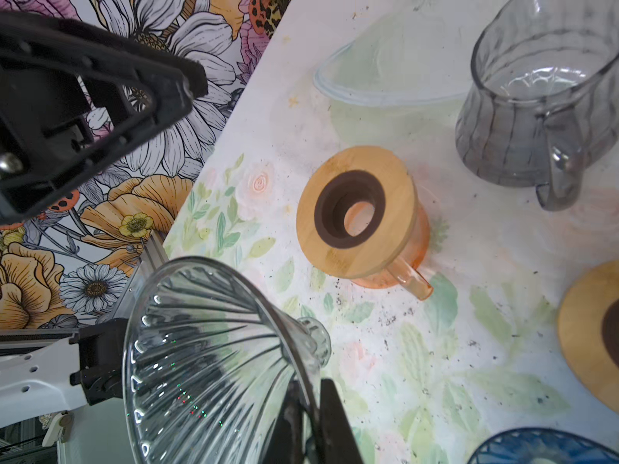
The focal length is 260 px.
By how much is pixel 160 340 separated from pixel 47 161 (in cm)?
9.2

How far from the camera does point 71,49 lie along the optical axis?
93mm

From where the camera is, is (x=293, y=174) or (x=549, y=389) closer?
(x=549, y=389)

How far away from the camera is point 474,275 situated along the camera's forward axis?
0.229 m

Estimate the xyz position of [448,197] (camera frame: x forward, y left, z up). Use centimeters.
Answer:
(25.8, -13.7, 3.1)

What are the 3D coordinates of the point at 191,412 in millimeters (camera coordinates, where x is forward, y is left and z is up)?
(136, 64, -91)

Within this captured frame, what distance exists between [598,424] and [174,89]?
1.019ft

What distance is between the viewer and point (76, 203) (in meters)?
0.493

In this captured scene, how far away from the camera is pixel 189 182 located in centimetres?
60.8

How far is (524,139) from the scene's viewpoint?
0.599ft

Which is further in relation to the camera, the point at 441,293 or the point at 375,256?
the point at 441,293

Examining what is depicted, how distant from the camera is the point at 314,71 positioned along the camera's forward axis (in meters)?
0.420

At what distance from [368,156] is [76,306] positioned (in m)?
0.711

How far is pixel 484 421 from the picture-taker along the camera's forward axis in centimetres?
20.0

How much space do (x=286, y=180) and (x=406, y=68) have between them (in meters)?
0.204

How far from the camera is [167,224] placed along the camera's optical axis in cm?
62.2
